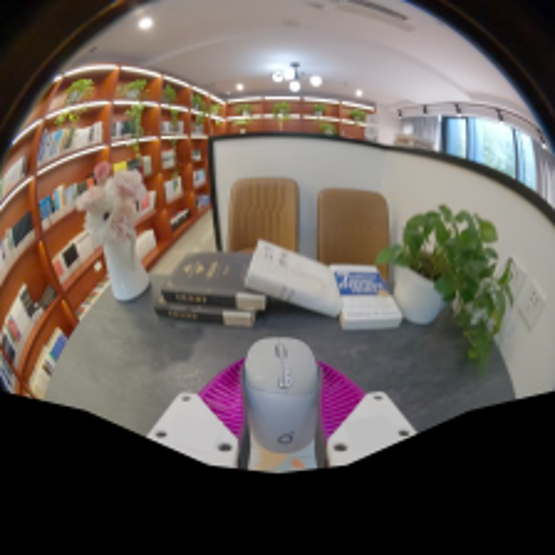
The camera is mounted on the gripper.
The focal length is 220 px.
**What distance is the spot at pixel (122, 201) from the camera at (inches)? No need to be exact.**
14 in

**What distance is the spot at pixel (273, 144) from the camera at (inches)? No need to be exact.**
45 in

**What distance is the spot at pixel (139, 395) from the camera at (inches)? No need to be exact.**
11 in

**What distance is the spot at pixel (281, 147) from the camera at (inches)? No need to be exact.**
46 in

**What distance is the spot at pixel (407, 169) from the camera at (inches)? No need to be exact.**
35 in

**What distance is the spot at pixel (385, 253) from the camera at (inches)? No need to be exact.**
15 in

